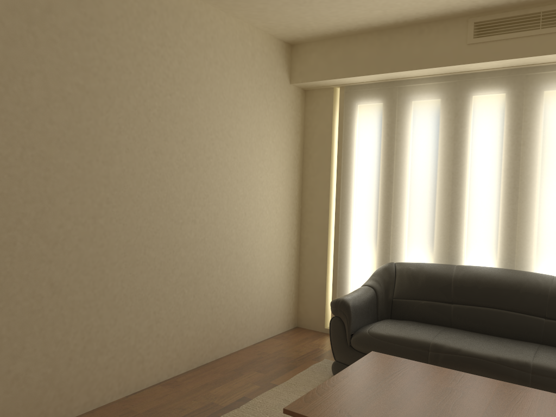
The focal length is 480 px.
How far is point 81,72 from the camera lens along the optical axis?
302 cm

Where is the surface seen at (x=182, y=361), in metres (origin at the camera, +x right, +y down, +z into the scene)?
(-0.77, 1.23, 3.88)

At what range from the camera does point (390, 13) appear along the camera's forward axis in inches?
157

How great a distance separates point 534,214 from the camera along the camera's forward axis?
3.98m

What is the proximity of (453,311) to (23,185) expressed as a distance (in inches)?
128

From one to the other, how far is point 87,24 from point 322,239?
10.1ft

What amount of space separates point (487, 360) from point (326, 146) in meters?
2.66

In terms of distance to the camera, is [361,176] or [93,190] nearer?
[93,190]

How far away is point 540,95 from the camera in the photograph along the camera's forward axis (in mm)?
3944

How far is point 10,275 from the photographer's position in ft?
8.94

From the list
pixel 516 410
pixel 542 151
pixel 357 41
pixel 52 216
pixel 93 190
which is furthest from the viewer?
pixel 357 41

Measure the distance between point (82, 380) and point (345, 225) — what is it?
285 cm

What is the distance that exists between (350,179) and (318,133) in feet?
2.05

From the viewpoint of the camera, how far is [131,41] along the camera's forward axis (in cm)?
332

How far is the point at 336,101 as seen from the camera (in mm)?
5093

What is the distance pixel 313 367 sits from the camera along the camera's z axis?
13.5ft

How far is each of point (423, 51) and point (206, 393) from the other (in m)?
3.33

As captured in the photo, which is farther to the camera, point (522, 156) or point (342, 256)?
point (342, 256)

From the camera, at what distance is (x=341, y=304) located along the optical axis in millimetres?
3853

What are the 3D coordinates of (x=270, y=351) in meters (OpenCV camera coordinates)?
(-0.07, 1.33, 4.49)

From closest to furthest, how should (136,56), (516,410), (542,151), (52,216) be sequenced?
1. (516,410)
2. (52,216)
3. (136,56)
4. (542,151)

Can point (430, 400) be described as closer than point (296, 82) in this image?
Yes

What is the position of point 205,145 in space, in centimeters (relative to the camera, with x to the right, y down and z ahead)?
(-60, -52, 398)
